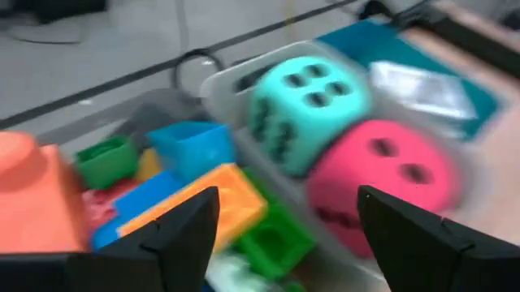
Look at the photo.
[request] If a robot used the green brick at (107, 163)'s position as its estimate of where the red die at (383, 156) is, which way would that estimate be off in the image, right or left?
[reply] left
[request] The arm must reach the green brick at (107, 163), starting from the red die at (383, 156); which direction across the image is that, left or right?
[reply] left
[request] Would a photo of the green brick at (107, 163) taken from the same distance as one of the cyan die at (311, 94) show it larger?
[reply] no
